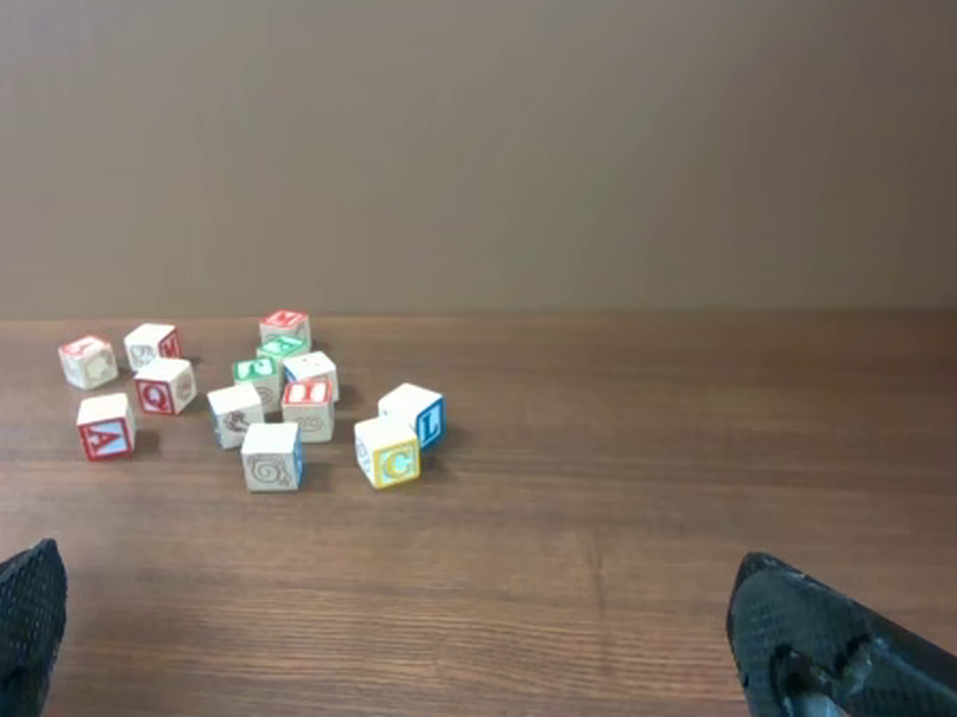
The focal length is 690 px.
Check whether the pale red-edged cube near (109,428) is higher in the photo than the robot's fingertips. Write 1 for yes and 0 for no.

1.

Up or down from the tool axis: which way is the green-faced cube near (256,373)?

In the gripper's own frame, pointing straight at the green-faced cube near (256,373) requires the gripper to move down.

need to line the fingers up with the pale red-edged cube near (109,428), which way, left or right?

The answer is left.

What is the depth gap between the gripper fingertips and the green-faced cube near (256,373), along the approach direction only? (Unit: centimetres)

35.6 centimetres from the fingertips.

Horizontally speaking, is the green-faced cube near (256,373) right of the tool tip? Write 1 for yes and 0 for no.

0

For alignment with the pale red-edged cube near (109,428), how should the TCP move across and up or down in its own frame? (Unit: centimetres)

The gripper should go 18.7 centimetres to the left and 16.9 centimetres down.

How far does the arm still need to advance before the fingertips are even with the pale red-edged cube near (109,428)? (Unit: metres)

Estimated 0.303 metres.

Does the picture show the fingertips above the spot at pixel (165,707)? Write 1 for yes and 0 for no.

1.

